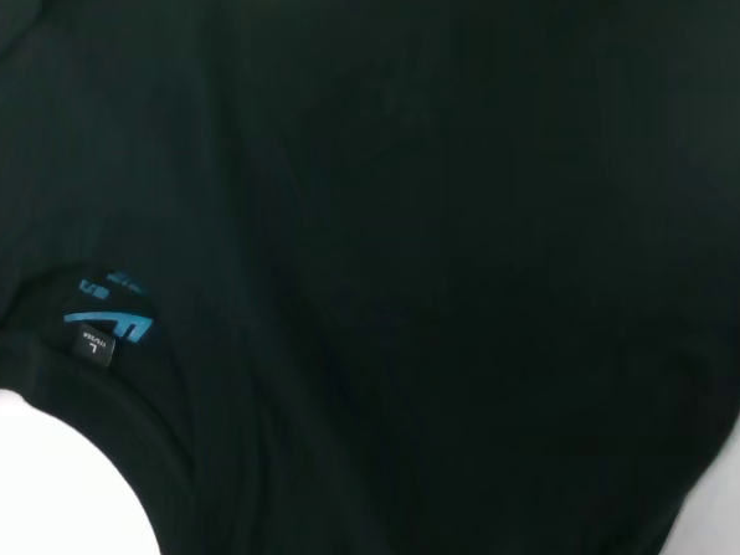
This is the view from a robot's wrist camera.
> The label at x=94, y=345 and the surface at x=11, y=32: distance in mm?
163
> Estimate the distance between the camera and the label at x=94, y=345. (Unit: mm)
302
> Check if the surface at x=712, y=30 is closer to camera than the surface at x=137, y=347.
Yes
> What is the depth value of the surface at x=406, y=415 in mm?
231
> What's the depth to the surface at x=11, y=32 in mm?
356
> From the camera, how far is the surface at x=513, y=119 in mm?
223
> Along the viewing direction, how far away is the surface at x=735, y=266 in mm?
190
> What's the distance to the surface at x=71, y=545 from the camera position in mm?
296
